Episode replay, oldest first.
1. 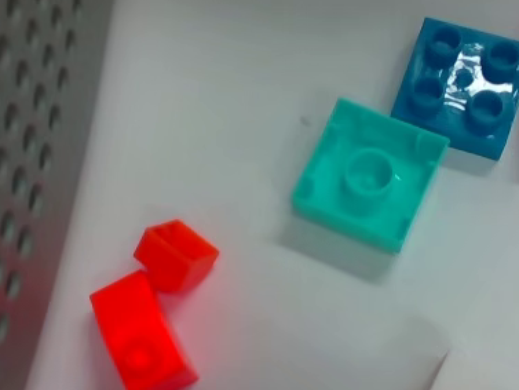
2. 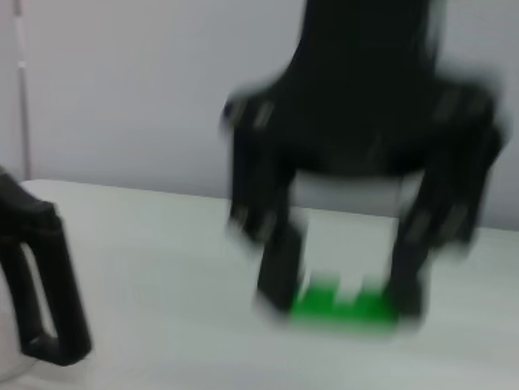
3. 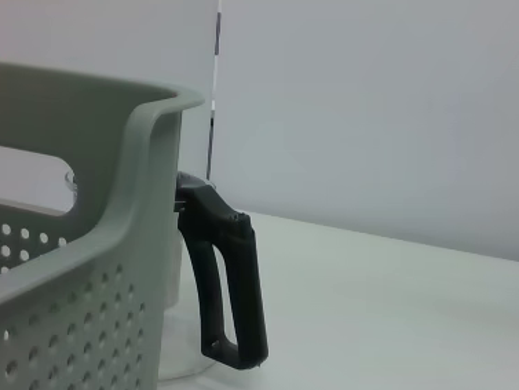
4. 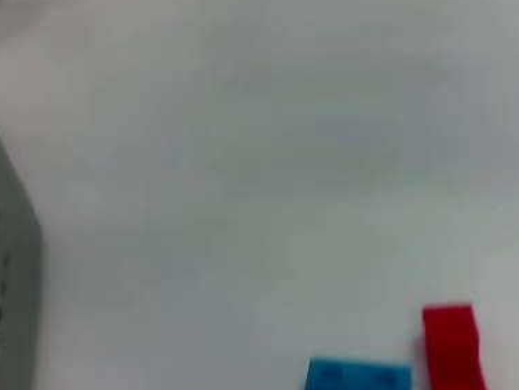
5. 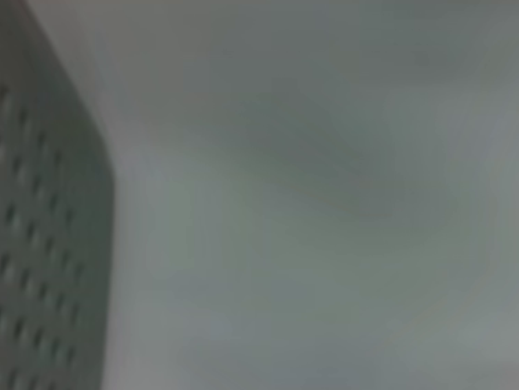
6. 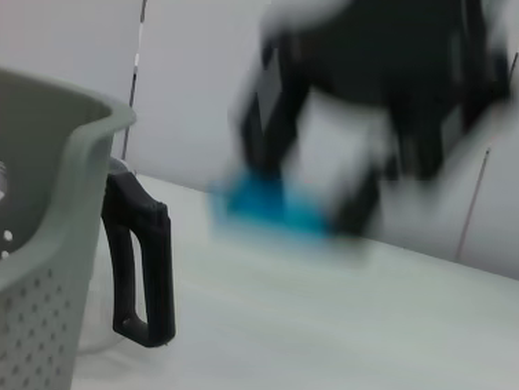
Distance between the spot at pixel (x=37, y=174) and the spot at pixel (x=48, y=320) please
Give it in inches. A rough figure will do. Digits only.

4

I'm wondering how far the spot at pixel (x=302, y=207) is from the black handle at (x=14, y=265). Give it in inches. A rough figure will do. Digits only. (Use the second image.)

17

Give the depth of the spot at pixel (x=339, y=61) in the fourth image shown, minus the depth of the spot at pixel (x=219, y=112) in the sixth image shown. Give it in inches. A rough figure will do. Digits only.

-22

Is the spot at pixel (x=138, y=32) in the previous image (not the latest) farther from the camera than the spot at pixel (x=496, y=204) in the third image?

No

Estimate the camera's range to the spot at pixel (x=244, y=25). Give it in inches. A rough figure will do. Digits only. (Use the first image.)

10

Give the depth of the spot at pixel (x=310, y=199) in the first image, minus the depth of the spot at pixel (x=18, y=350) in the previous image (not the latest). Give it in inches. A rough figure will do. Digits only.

2

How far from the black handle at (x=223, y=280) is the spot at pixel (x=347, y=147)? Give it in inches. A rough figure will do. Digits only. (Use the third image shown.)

15

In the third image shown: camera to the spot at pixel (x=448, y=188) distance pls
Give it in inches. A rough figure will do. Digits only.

34

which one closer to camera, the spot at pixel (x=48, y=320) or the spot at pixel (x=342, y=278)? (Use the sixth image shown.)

spot at pixel (x=48, y=320)

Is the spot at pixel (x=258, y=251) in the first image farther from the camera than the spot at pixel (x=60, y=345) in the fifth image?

Yes

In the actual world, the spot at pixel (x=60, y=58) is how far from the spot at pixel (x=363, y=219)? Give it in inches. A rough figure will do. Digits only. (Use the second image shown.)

14

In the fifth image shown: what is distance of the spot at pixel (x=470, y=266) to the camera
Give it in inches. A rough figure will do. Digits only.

9

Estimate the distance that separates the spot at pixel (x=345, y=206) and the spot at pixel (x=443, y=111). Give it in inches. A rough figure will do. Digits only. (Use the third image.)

6

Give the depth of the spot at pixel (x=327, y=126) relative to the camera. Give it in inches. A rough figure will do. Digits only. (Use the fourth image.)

13

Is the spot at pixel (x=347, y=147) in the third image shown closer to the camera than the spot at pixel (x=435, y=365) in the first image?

No

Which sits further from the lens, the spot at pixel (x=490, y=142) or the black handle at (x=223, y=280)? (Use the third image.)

spot at pixel (x=490, y=142)

